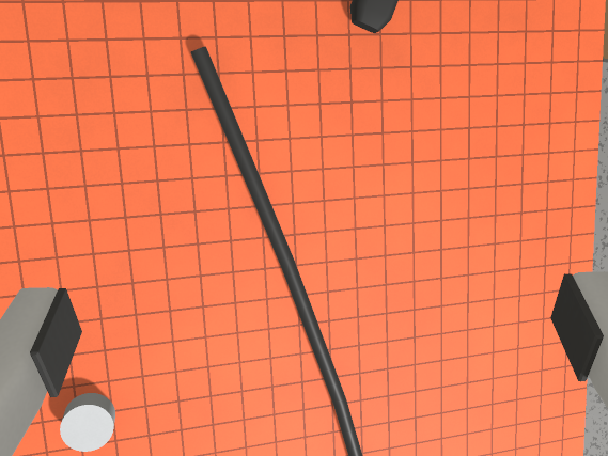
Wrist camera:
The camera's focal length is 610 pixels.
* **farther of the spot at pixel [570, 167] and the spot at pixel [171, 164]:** the spot at pixel [570, 167]
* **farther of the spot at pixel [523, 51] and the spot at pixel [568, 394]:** the spot at pixel [568, 394]
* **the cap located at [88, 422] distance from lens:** 0.256 metres
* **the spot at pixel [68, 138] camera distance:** 0.243 metres
